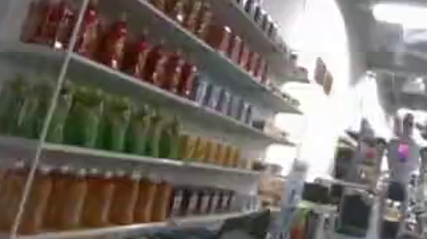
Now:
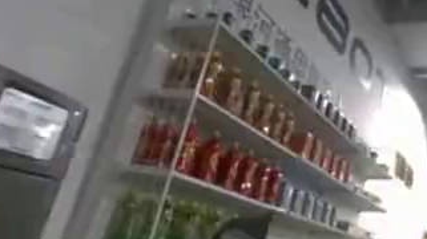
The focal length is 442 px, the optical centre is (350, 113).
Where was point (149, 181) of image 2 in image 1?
[43, 62]
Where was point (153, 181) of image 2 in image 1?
[47, 63]
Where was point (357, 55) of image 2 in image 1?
out of view
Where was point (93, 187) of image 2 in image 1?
out of view
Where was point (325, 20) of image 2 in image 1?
out of view
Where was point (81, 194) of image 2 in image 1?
out of view
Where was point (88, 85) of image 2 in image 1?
out of view
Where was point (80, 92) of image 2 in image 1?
out of view
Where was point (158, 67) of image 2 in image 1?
out of view
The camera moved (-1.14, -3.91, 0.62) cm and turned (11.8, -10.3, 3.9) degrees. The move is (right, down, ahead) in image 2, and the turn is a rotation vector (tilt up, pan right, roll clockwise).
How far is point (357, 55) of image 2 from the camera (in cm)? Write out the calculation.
Same point in image 1: out of view, so can't triangulate
Estimated depth ≈ 414.9 cm
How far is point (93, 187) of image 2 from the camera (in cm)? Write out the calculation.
Same point in image 1: out of view, so can't triangulate
Estimated depth ≈ 166.1 cm
